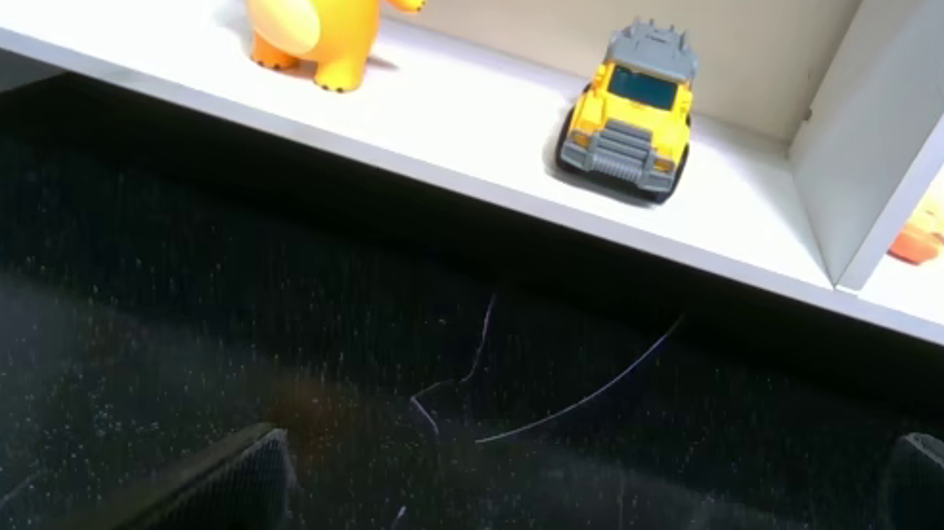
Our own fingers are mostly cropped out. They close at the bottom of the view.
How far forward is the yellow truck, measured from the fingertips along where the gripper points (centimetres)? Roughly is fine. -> 23 centimetres
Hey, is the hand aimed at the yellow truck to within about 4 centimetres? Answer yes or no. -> yes
